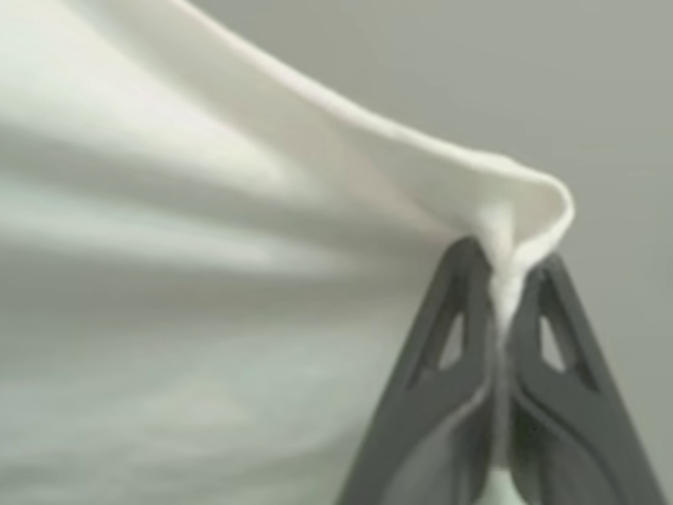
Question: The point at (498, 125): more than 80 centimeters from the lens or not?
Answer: no

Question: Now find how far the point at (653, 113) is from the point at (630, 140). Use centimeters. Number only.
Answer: 2.0

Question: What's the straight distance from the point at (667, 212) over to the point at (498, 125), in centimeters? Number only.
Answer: 10.7

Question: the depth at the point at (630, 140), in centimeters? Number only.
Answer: 42.4

